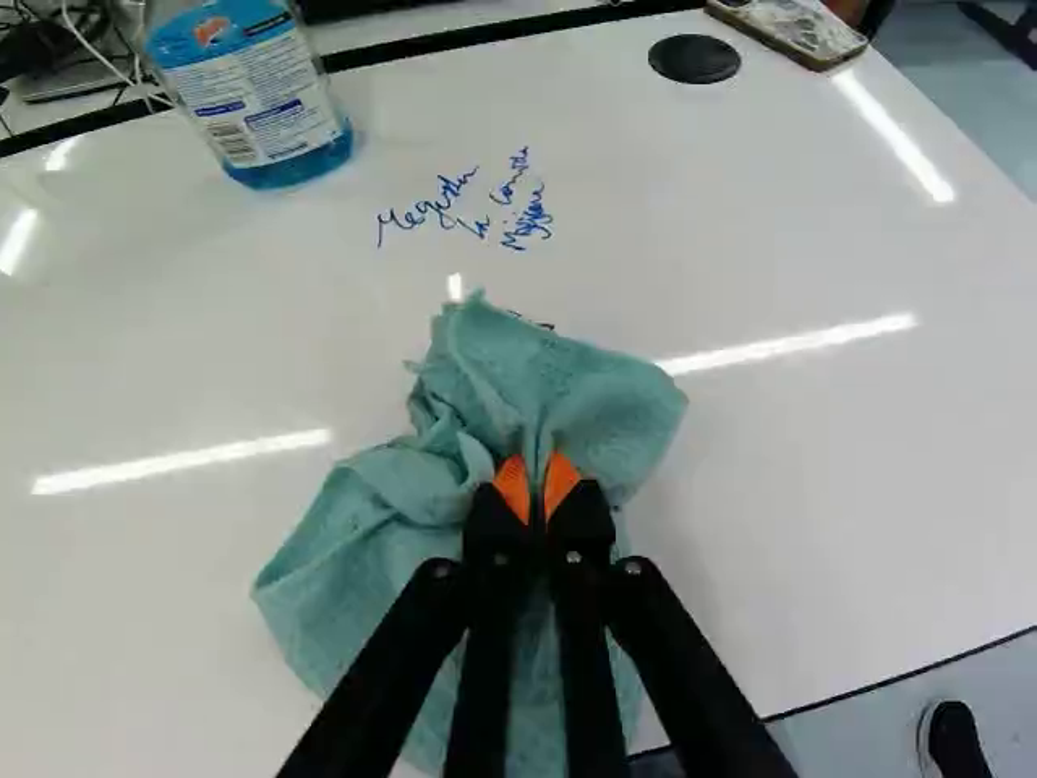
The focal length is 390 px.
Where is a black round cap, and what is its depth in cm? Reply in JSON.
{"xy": [695, 57], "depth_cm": 37.9}
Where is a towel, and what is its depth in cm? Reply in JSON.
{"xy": [363, 543], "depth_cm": 18.1}
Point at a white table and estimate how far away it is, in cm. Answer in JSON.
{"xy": [843, 470], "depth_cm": 21.4}
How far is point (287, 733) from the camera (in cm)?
17.4
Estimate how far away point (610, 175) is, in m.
0.319
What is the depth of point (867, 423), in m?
0.223
